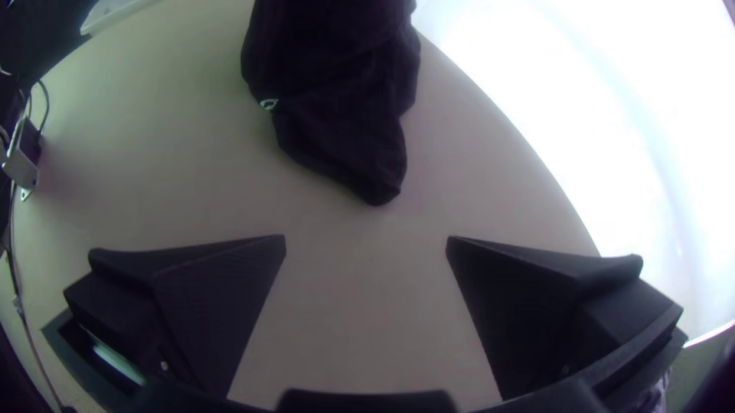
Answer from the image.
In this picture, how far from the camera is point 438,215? around 25.1 cm
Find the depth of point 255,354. around 15.3 cm
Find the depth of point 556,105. around 40.9 cm
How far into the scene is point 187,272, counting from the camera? around 4.8 cm
